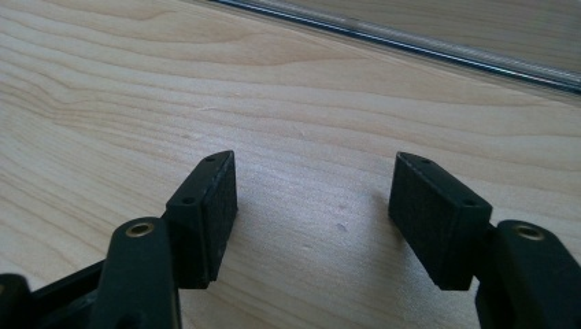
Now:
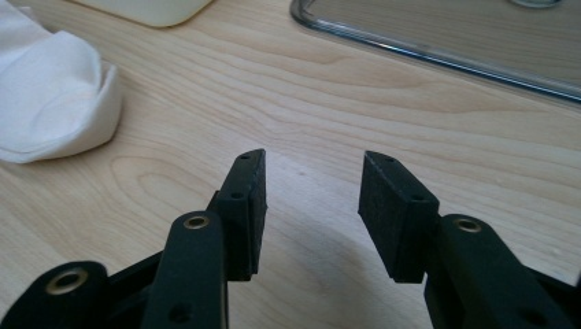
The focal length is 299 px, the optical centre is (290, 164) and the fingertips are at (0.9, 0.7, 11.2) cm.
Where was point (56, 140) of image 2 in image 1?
out of view
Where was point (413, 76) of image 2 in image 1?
[238, 28]
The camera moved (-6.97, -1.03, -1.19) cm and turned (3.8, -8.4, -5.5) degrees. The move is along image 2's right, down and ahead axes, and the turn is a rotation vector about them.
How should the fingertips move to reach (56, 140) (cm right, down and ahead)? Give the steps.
Match in image 1: out of view, so can't triangulate
Depth ≈ 15.1 cm
Right of the camera = (x − centre x) × depth / focal length = (56 − 290) × 15.1 / 299 = -11.8 cm
Down from the camera = (y − centre y) × depth / focal length = (140 − 164) × 15.1 / 299 = -1.2 cm
From the fingertips = (right, down, depth) − fingertips = (-11.8, -1.2, 15.1) − (0.9, 0.7, 11.2) = (-12.7, -1.9, 3.9) cm
If I closed now, would that point be between the fingertips? no
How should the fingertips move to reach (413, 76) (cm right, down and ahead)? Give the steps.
Match in image 1: (238, 28)
Lens distortion: small
Without the rotation = (238, 28) rotated by (-3.8, 8.4, 5.5) degrees = (295, 51)
Shift in x = 295 − 413 = -118 px
Pixels from centre = 295 − 290 = 5 px
Depth = (focal length × move right − pixels from centre × move ahead) / shift = (299 × (-6.97) − 5 × (-1.19)) / (-118) = (-2084.03 − (-5.95)) / (-118) = -2078.08 / (-118) = 17.6 cm
Right of the camera = (x − centre x) × depth / focal length = (413 − 290) × 17.6 / 299 = 7.2 cm
Down from the camera = (y − centre y) × depth / focal length = (76 − 164) × 17.6 / 299 = -5.2 cm
From the fingertips = (right, down, depth) − fingertips = (7.2, -5.2, 17.6) − (0.9, 0.7, 11.2) = (6.3, -5.9, 6.4) cm
If I closed now, would that point be between the fingertips? no
